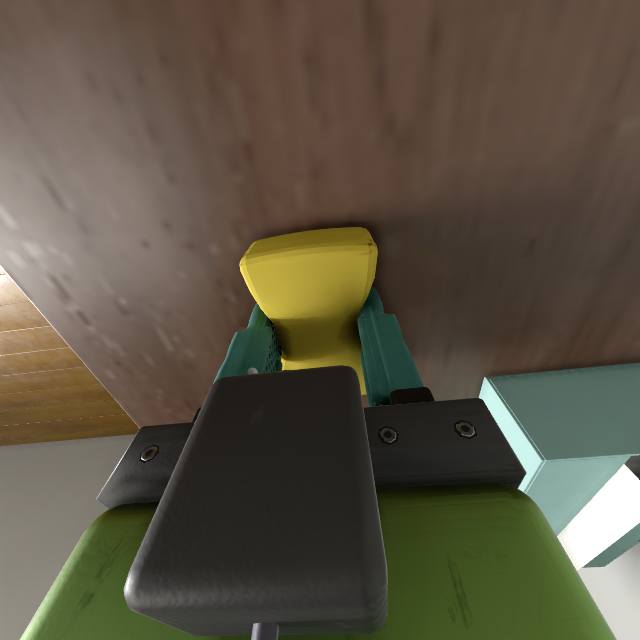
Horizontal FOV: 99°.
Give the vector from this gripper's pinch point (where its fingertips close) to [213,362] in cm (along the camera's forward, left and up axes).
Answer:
(2.7, 7.2, -3.3)

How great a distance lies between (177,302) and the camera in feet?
0.520

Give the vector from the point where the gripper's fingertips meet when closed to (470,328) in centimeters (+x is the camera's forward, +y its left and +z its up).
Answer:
(1.1, -9.4, -0.9)

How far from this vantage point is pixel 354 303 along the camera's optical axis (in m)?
0.127

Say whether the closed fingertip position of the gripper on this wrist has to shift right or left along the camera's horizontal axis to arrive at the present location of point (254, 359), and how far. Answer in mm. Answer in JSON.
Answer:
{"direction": "left", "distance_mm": 26}

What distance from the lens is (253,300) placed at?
0.158 m

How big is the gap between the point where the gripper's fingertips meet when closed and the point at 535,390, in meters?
0.152

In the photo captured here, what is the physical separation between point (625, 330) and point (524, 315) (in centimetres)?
6.9

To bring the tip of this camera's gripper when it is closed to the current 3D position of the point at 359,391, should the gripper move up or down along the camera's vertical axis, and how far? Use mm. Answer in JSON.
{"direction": "down", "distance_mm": 17}

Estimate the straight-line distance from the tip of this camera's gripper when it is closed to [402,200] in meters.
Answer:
0.073

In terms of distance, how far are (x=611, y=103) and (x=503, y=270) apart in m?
0.072

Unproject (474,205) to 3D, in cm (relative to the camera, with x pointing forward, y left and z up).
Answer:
(12.8, -7.3, 5.4)

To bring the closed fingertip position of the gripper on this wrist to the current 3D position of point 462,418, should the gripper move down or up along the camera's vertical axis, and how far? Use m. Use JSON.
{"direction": "down", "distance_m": 0.028}

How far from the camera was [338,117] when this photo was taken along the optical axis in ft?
0.360

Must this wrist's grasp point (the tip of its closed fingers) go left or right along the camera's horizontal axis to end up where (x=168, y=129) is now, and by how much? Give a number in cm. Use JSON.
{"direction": "left", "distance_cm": 6.2}

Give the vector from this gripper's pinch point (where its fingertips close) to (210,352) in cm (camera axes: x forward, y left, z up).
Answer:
(2.2, 7.2, -2.5)

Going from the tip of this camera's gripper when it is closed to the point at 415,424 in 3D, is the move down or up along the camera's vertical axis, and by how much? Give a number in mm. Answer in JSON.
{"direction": "down", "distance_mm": 29}

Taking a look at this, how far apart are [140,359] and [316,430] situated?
185mm

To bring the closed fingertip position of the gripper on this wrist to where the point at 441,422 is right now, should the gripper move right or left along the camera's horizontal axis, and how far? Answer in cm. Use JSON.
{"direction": "right", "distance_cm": 3.0}

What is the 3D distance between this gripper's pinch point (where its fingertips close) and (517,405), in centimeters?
13.8
